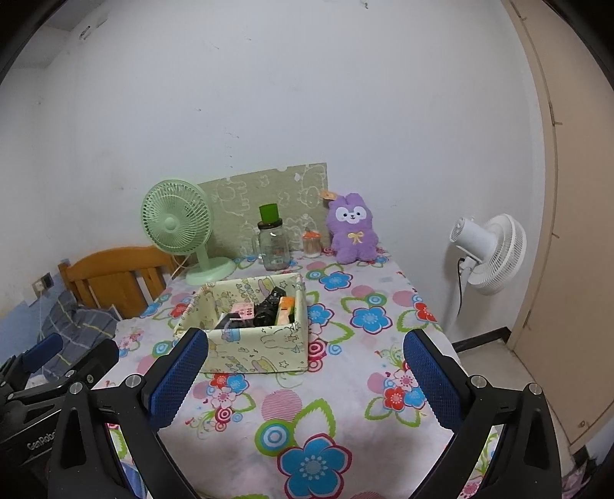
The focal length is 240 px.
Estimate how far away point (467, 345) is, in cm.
105.6
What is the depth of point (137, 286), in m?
0.86
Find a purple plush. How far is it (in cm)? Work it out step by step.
Pixel: (350, 219)
Opposite edges: (332, 233), (371, 224)
Size in pixels = √((371 - 332)² + (233 - 224)²) = 40 px
Actual size ≈ 12.0 cm
Depth = focal length × actual size / size in pixels = 240 × 12.0 / 40 = 72.0 cm
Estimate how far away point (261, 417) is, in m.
0.27
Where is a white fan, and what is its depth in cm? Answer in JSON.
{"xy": [495, 247], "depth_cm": 57.6}
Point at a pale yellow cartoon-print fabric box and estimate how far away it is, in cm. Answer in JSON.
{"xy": [273, 349], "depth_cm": 31.5}
